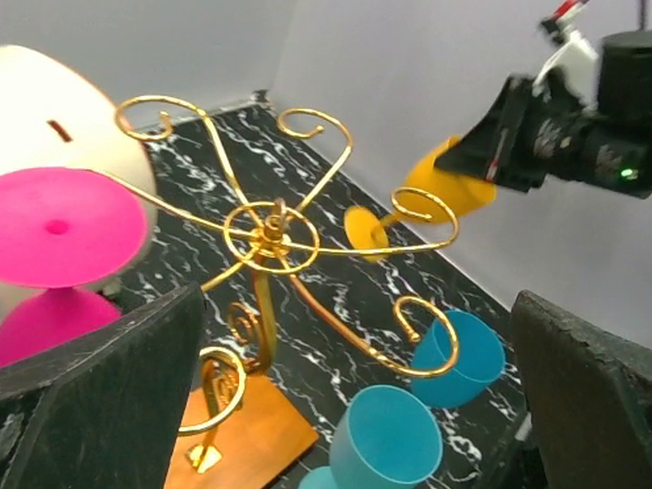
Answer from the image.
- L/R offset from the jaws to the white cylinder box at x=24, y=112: left by 26.6cm
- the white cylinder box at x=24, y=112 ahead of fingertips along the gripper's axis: 24.9cm
